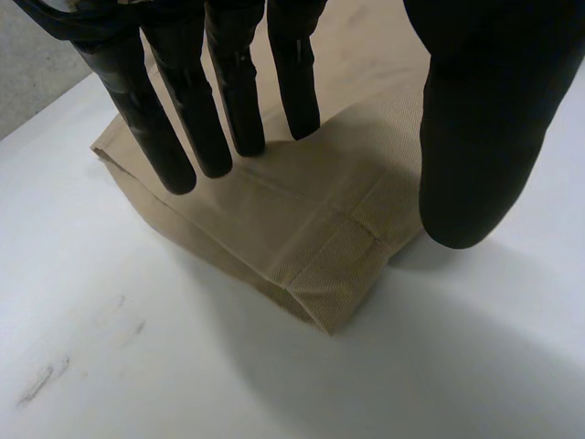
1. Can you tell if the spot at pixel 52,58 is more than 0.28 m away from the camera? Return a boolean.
True
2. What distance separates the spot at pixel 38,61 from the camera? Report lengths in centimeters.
55.6 cm
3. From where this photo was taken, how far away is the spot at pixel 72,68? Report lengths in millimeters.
586 mm
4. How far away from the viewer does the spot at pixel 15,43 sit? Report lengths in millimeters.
533 mm
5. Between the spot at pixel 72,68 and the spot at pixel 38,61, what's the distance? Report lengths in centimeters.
4.5 cm
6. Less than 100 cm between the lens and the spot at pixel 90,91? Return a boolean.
True
